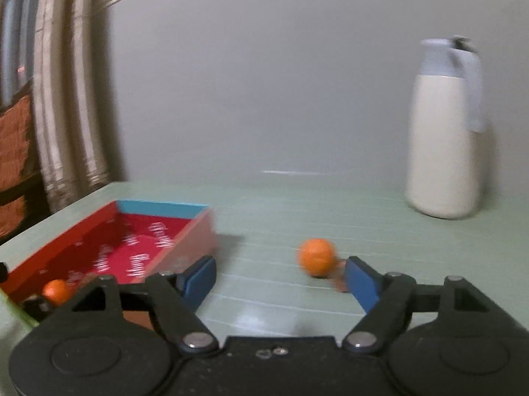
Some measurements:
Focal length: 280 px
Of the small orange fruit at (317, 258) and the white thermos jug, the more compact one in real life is the small orange fruit.
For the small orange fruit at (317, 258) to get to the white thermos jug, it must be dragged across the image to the right.
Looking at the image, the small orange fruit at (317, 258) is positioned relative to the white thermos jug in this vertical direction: down.
